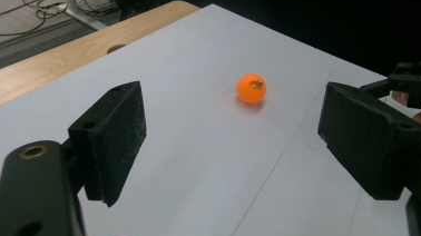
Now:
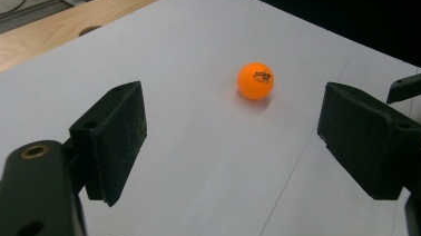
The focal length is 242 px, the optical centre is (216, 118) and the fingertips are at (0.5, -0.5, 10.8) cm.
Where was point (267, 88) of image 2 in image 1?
[261, 94]
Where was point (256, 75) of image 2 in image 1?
[251, 83]
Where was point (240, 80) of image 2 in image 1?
[238, 88]
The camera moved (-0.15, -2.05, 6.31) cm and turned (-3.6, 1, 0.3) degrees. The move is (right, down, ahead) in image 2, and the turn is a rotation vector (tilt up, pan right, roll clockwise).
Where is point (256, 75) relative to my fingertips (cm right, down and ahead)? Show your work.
In image 1: (251, 83)
Lens distortion: small
Without the rotation = (251, 83) rotated by (3.6, -1, -0.3) degrees = (247, 67)
Disparity in x = 247 - 256 = -9 px, too small to triangulate
Estimated depth: about 24.8 cm
Right of the camera = (x - centre x) * depth / focal length = (256 - 216) * 24.8 / 242 = 4.1 cm
Down from the camera = (y - centre y) * depth / focal length = (75 - 118) * 24.8 / 242 = -4.4 cm
From the fingertips = (right, down, depth) - fingertips = (4.1, -4.4, 24.8) - (0.5, -0.5, 10.8) = (3.6, -3.9, 14.0) cm
Between the fingers? no
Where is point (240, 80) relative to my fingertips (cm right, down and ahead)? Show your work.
In image 1: (238, 88)
Lens distortion: small
Without the rotation = (238, 88) rotated by (3.6, -1, -0.3) degrees = (234, 72)
Disparity in y = 72 - 80 = -8 px, too small to triangulate
Estimated depth: about 26.0 cm
Right of the camera = (x - centre x) * depth / focal length = (240 - 216) * 26.0 / 242 = 2.6 cm
Down from the camera = (y - centre y) * depth / focal length = (80 - 118) * 26.0 / 242 = -4.1 cm
From the fingertips = (right, down, depth) - fingertips = (2.6, -4.1, 26.0) - (0.5, -0.5, 10.8) = (2.1, -3.6, 15.2) cm
Between the fingers? no
